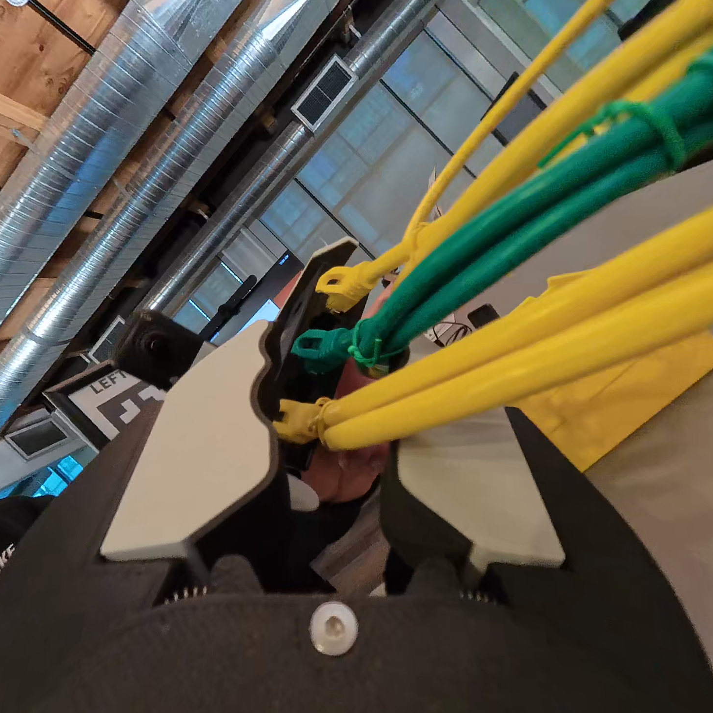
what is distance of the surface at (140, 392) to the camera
29.6 inches
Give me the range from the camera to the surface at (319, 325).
8.5 inches
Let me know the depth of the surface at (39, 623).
2.0 inches
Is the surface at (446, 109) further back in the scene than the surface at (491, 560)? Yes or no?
yes
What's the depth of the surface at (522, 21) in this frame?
168.3 inches
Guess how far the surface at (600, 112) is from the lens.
2.7 inches
